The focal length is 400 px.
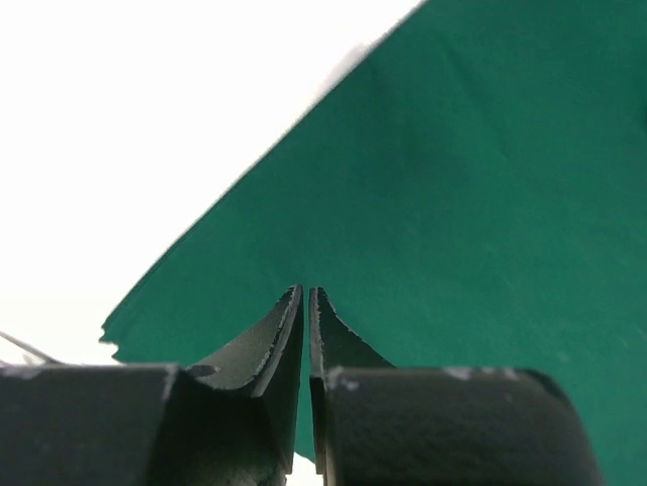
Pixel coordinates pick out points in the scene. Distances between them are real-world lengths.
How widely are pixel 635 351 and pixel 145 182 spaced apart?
0.994 ft

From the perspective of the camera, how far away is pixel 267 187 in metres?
0.189

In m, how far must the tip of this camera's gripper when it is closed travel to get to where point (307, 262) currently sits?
0.064

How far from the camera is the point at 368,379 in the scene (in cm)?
3.3

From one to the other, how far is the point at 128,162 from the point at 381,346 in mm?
175

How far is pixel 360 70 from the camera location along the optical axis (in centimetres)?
15.8

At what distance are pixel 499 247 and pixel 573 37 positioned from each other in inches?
3.80

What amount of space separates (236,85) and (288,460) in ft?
0.469

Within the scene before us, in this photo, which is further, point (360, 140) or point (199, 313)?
point (199, 313)

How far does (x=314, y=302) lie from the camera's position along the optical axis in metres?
0.121

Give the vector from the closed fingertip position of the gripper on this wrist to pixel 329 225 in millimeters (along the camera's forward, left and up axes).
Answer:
(50, -9, 28)

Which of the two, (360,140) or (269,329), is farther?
(360,140)

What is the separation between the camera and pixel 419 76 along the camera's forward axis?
15.9cm

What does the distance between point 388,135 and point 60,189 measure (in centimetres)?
16.2

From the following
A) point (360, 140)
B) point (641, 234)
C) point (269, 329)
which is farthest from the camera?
point (641, 234)

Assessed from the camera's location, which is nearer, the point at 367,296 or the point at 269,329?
the point at 269,329

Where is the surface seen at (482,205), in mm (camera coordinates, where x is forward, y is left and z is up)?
(191, -78, 20)

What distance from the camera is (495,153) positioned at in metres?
0.176

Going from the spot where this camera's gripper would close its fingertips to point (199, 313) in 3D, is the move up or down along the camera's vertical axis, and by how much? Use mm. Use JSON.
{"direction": "down", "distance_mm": 22}

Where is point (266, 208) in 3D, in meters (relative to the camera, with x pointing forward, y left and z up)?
(0.195, 0.027, 0.019)

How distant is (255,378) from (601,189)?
0.628 feet

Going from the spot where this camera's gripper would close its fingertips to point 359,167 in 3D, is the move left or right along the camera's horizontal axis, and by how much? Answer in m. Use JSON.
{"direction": "right", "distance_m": 0.022}

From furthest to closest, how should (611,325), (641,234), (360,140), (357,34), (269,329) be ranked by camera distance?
(611,325) → (641,234) → (360,140) → (357,34) → (269,329)

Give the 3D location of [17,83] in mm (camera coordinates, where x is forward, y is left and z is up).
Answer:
(167, 129, 70)

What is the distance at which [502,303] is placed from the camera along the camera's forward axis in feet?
0.740

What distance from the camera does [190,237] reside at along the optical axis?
20.7 centimetres

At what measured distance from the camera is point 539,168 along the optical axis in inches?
7.08
